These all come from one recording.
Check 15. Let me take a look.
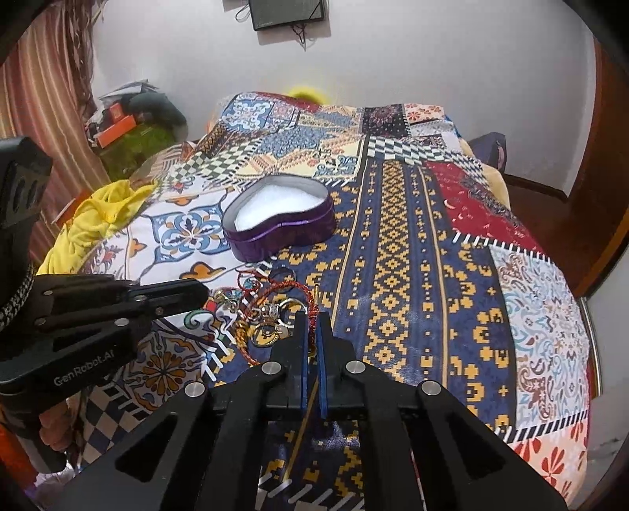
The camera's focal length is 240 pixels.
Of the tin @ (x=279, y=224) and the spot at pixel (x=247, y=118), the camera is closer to the tin @ (x=279, y=224).
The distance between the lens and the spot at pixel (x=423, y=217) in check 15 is 20.6 cm.
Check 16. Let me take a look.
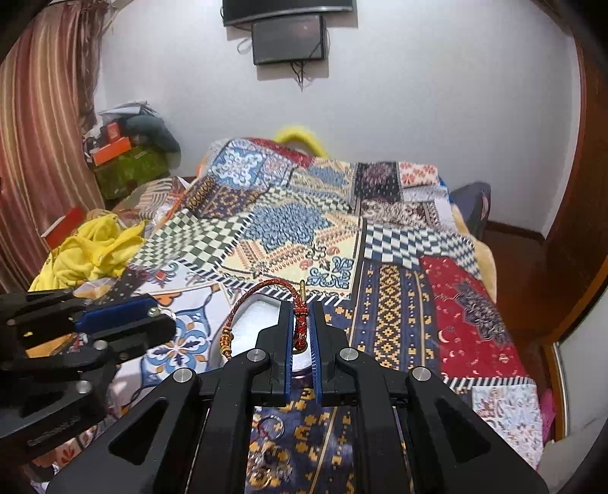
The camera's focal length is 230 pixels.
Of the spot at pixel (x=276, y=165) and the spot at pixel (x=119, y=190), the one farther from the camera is the spot at pixel (x=119, y=190).
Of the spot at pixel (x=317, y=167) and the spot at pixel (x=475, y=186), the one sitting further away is the spot at pixel (x=475, y=186).
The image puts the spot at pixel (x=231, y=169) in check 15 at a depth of 33.5 cm.
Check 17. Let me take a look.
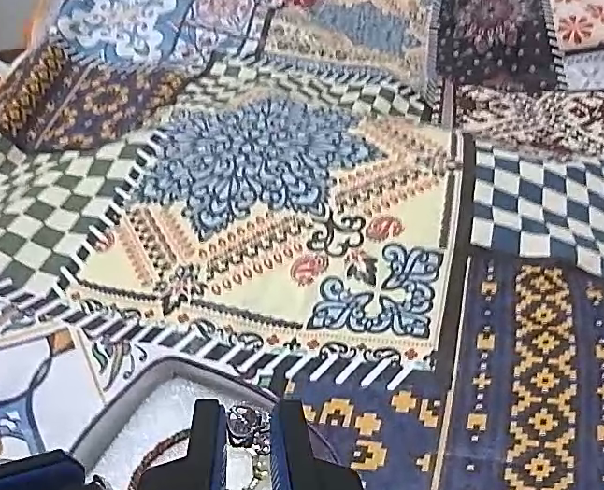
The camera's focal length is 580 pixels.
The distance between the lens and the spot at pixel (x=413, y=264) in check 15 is 16.9 cm.
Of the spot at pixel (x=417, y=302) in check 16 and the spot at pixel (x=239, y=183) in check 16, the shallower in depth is the spot at pixel (x=417, y=302) in check 16.
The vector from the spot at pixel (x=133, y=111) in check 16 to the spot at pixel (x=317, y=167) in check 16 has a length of 147.3 cm.
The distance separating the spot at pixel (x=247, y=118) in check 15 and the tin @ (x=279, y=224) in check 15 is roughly 54.3 cm.
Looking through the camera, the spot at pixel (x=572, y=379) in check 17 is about 20.0 cm away.
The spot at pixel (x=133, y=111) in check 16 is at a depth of 113.6 cm.
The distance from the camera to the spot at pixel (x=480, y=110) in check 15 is 95.7 cm.
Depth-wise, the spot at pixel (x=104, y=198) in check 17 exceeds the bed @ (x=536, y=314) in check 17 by 7.6 cm.
